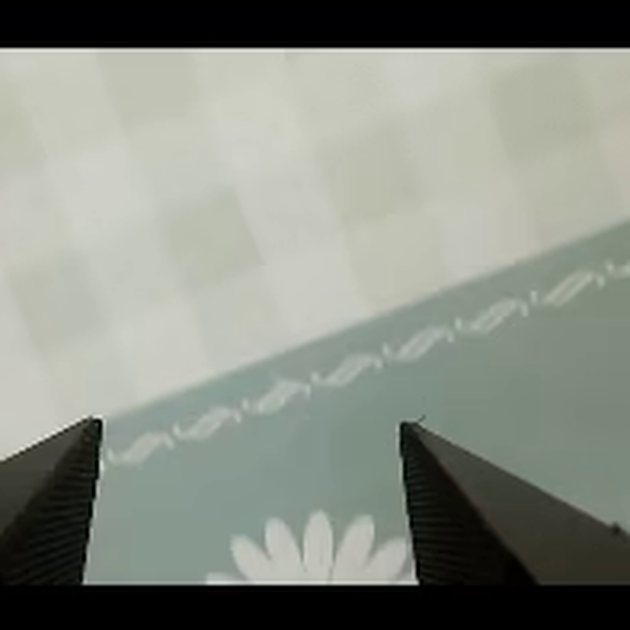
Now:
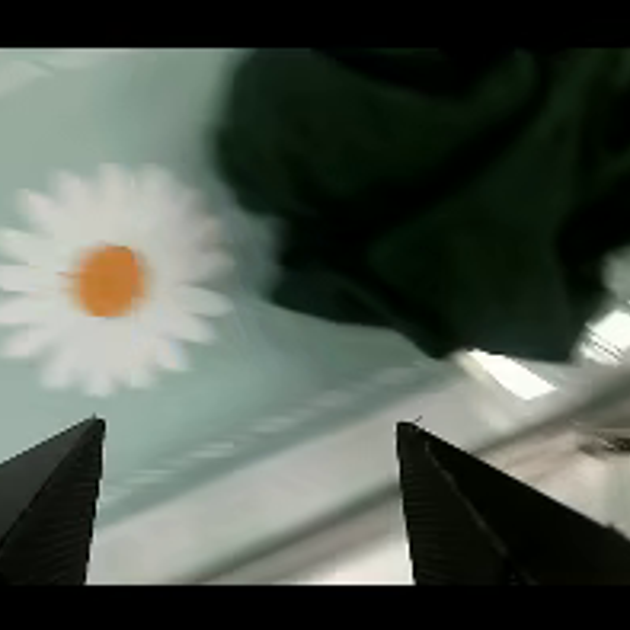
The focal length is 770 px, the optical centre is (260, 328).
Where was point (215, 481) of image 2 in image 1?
out of view
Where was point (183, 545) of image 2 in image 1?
out of view
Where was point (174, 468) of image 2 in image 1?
out of view
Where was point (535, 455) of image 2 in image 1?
out of view
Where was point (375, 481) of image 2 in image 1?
out of view
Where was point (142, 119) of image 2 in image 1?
[354, 461]
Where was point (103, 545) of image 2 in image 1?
out of view
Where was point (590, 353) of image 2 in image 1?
out of view
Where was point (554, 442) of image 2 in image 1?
out of view
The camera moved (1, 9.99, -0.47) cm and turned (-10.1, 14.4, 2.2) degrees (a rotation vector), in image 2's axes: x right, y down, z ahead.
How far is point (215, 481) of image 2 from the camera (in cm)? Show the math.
Match in image 1: out of view, so can't triangulate
Depth by eye ≈ 42.4 cm
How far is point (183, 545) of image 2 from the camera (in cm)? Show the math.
Match in image 1: out of view, so can't triangulate
Depth by eye ≈ 43.0 cm
